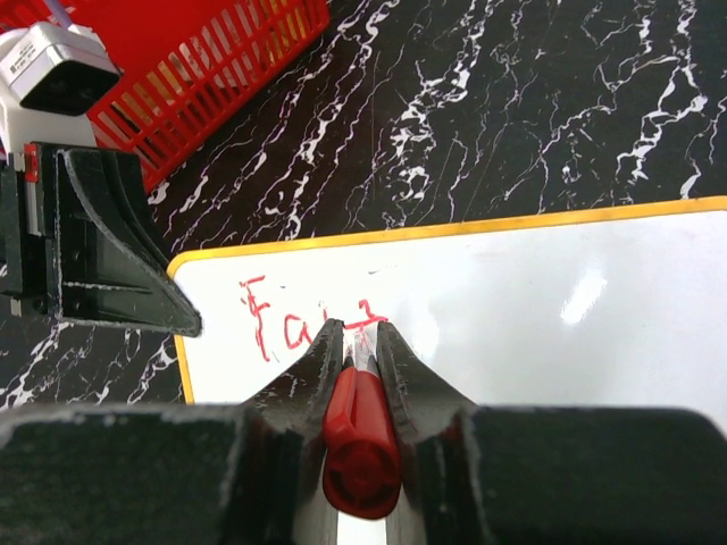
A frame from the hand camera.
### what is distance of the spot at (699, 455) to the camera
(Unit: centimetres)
3.2

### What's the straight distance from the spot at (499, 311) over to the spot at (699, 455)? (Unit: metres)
0.181

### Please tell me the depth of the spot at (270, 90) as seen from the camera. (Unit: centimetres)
56.0

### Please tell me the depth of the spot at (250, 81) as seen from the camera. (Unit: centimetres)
53.6

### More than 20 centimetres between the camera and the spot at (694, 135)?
Yes

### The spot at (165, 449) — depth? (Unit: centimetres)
3.3

